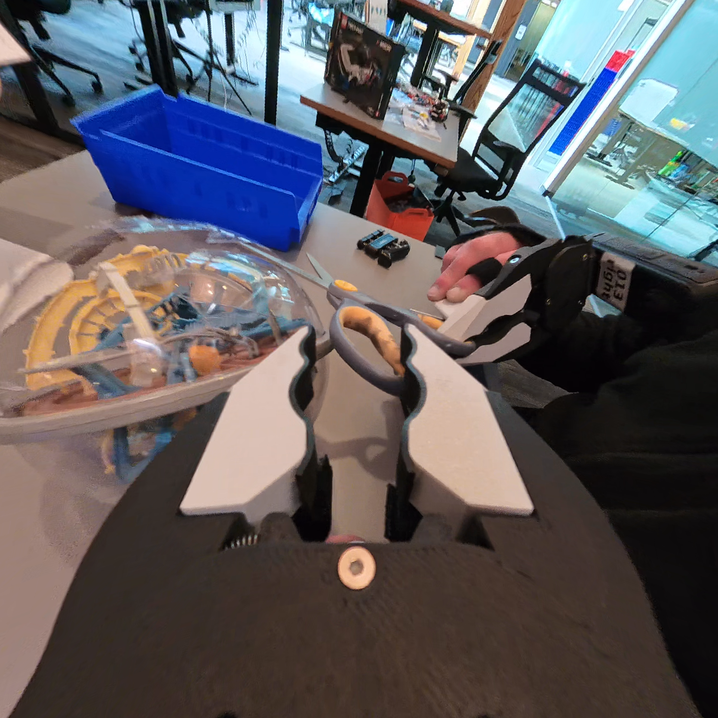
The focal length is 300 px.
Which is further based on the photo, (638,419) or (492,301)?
(638,419)

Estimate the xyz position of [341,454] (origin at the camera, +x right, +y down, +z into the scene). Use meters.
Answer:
(-0.018, 0.102, 0.322)

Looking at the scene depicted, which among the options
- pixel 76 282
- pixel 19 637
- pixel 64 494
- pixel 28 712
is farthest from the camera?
pixel 64 494

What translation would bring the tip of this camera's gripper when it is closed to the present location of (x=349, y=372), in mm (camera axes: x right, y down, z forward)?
(-13, 33, 237)

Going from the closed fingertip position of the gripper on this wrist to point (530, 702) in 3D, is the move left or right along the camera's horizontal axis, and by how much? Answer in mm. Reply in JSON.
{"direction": "right", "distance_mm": 21}

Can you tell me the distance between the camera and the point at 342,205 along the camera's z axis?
2.228 meters

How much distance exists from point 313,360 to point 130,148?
0.461 metres

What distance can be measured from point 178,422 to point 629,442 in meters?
0.354

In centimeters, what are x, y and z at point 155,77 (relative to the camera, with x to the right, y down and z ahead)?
(-155.3, -213.9, 229.3)

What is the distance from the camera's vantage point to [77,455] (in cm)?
25.7

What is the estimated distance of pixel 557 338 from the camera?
0.376 meters

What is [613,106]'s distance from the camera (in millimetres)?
2931

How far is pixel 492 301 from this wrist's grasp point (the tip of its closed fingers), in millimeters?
122

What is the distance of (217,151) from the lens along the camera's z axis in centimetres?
55.7

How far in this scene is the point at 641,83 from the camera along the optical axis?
2.754 meters

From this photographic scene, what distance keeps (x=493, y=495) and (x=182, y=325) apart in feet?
0.545

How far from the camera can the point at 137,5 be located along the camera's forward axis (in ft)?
6.589

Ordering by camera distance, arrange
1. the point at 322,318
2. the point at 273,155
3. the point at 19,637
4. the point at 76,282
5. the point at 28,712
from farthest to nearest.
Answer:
the point at 273,155 > the point at 322,318 > the point at 19,637 > the point at 76,282 > the point at 28,712

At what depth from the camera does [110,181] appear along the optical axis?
1.405 ft

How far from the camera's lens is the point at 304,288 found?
18.01 inches

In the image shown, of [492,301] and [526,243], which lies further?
[526,243]

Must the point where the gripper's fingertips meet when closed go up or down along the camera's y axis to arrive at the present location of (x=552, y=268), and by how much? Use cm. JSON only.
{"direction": "up", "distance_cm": 5.2}

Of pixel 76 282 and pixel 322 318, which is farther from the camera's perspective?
pixel 322 318

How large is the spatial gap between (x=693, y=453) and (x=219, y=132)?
762 mm

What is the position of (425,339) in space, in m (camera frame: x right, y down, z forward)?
(0.026, -0.008, 0.119)

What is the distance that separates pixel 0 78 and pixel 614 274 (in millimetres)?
3528

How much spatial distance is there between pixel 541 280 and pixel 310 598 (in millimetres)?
258
